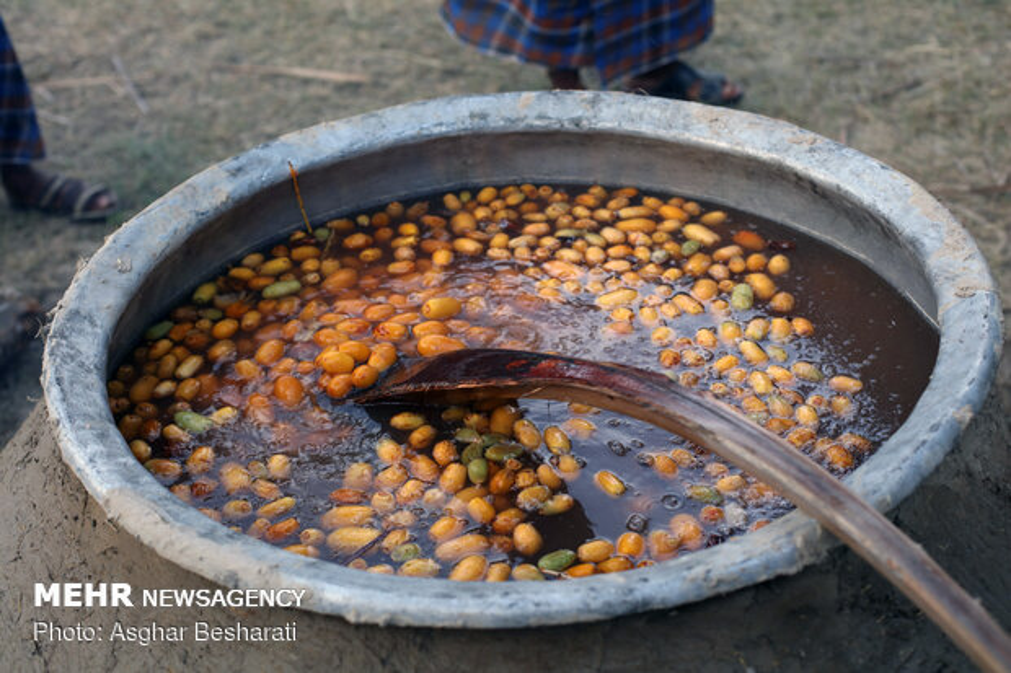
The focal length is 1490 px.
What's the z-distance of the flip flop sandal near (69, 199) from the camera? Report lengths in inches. roughly 97.6 inches
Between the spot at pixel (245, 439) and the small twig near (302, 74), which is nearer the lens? the spot at pixel (245, 439)
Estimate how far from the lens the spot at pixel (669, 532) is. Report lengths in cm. roughly 148.1 centimeters
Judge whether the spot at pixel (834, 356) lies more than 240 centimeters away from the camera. no
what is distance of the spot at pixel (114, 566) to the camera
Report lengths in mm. roughly 1421 millimeters
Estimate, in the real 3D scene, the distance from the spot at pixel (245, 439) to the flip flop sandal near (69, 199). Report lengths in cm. roughly 107.4 centimeters
